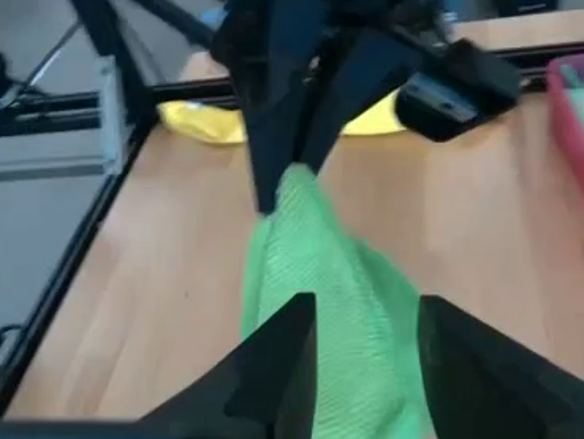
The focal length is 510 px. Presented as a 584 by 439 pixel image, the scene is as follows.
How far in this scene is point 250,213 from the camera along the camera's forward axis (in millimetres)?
584

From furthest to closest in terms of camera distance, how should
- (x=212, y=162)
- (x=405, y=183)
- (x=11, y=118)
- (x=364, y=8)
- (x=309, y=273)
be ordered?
(x=11, y=118) > (x=212, y=162) > (x=405, y=183) > (x=364, y=8) > (x=309, y=273)

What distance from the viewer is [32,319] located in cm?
53.8

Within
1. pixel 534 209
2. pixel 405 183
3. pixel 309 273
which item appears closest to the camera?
pixel 309 273

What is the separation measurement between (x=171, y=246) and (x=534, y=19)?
23.41 inches

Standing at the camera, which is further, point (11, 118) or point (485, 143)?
point (11, 118)

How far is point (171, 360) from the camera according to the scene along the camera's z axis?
1.542 feet

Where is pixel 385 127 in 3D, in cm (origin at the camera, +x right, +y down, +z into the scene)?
(11.3, -11.0, 61.8)

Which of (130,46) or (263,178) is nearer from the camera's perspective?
(263,178)

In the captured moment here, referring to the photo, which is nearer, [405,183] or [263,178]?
[263,178]

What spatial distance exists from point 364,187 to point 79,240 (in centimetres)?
33.7

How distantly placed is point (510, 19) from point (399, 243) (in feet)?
1.471

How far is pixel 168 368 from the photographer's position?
465 mm

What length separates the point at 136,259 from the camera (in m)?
0.575

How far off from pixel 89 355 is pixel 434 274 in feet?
1.106

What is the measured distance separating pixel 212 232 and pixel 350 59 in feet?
1.328

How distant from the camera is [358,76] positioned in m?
0.198

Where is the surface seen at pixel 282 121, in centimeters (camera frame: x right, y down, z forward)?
(-0.3, -3.5, 18.9)

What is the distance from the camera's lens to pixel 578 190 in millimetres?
500

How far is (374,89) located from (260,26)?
49 millimetres

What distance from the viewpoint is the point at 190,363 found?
46.4 cm

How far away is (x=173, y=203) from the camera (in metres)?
0.627

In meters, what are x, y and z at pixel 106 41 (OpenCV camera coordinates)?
(-0.232, -0.223, 0.665)
